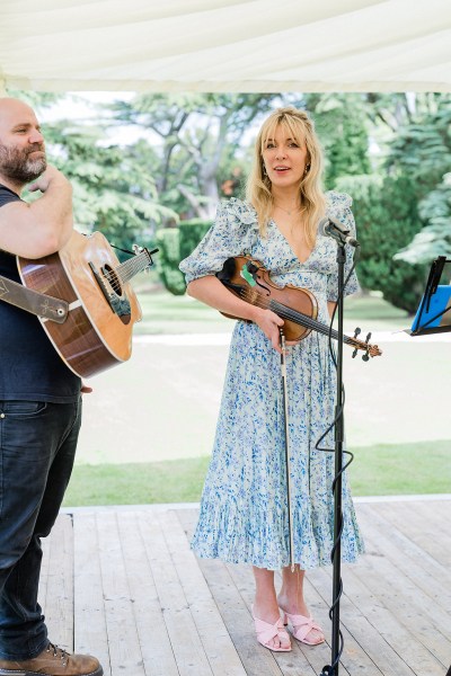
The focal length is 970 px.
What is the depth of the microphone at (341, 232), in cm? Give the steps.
Edges: (319, 224), (358, 243)
Real size across the line of sight ≈ 11.5 cm
Size in the image = √((358 − 319)² + (243 − 224)²) = 43 px
Depth = focal length × real size ÷ size in the image = 970 × 11.5 ÷ 43 = 259.4 cm
